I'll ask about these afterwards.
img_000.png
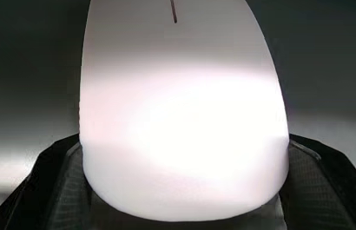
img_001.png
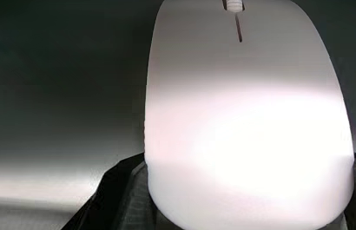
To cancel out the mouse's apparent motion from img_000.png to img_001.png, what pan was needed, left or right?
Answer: right
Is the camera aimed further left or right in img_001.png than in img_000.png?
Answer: left
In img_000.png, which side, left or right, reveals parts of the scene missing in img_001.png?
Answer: right
